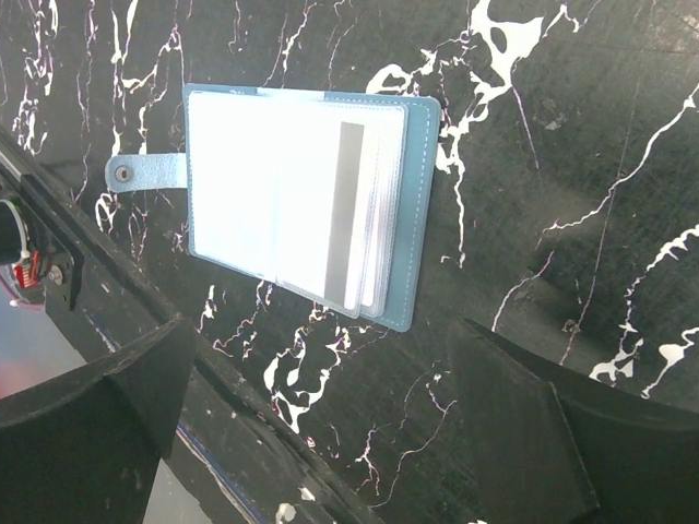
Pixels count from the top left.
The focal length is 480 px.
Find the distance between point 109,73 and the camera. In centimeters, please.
Estimated at 32.1 centimeters.
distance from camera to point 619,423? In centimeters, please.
Looks like 6.3 centimeters.
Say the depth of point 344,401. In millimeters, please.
That's 264 millimeters.
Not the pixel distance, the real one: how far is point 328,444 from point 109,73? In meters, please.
Roughly 0.288 meters.
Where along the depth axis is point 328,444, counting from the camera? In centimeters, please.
It's 27.9 centimeters away.
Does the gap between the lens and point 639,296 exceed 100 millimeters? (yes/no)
yes
